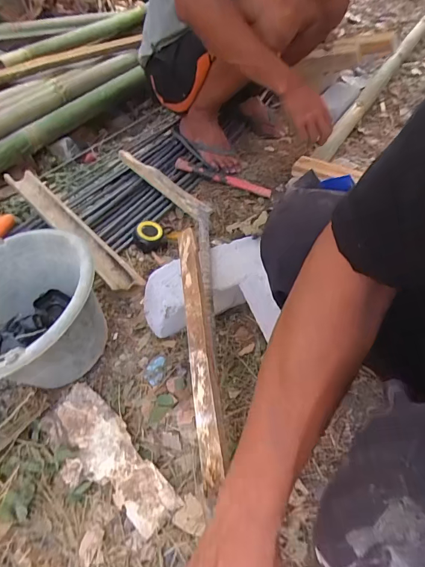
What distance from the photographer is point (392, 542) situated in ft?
0.50

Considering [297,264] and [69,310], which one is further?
[69,310]

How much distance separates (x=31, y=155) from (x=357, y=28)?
1988mm

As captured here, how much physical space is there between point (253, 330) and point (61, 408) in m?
0.36

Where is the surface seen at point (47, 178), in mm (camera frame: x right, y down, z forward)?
(-462, -294, 1065)

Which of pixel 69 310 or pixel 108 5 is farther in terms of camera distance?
pixel 108 5

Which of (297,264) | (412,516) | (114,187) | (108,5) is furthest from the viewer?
(108,5)

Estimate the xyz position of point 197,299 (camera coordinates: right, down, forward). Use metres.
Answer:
(-0.021, 0.022, 0.534)

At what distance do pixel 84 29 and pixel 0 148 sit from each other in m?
0.64

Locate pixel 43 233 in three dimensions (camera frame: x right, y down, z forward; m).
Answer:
(-0.273, -0.080, 0.616)

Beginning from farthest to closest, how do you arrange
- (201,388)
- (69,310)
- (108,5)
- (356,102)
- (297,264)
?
(108,5)
(356,102)
(69,310)
(201,388)
(297,264)

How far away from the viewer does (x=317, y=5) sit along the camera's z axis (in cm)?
92.9

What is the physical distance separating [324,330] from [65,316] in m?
0.36

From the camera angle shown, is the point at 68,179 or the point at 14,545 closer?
the point at 14,545

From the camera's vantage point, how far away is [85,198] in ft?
3.34

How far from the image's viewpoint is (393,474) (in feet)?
0.54

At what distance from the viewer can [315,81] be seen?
1238 mm

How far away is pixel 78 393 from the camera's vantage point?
60.7cm

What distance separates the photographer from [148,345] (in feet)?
2.28

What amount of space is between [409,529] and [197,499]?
41.7cm

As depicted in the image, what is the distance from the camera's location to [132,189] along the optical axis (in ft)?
3.25

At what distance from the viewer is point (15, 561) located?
0.46 meters

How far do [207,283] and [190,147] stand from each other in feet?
2.03
